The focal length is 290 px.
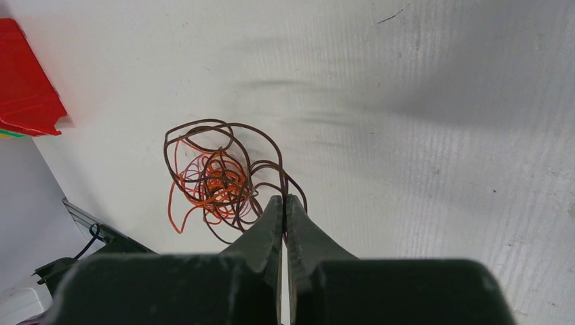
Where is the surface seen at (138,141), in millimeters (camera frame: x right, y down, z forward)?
(-192, -30, 374)

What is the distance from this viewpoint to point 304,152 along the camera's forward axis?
0.226 meters

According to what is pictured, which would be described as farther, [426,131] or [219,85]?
[219,85]

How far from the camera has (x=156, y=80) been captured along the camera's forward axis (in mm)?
292

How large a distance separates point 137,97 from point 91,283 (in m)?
0.342

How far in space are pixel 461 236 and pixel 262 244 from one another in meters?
0.157

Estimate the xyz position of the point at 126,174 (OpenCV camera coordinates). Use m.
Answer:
(-0.247, 0.014, 0.444)

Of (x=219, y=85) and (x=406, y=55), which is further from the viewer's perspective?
(x=219, y=85)

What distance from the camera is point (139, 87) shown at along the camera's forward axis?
12.40 inches

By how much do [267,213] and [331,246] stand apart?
1.48 inches

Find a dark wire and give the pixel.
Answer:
[203,128]

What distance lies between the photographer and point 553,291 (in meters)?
0.168

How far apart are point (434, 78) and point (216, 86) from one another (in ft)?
0.552

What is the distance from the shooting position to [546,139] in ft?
0.453

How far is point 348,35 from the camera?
16.8 cm

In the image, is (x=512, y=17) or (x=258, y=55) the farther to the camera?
(x=258, y=55)

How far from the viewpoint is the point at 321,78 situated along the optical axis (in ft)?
0.622

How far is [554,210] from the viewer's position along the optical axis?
0.490 ft
